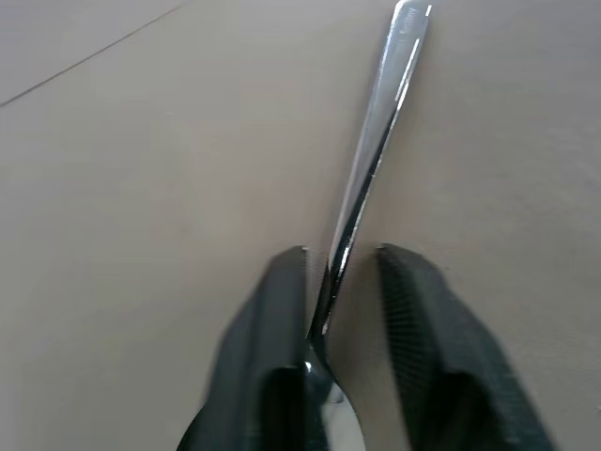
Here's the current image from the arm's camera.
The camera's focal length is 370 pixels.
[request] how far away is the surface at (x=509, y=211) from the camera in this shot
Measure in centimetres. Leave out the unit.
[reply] 10.1
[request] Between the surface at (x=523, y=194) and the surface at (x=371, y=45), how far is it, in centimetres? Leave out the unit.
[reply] 6.6
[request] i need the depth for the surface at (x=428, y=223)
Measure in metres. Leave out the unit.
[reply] 0.103
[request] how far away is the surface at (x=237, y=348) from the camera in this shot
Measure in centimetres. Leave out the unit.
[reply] 6.6
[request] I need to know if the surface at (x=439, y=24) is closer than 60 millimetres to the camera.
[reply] No.
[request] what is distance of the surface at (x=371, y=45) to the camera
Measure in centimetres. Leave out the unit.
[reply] 12.0
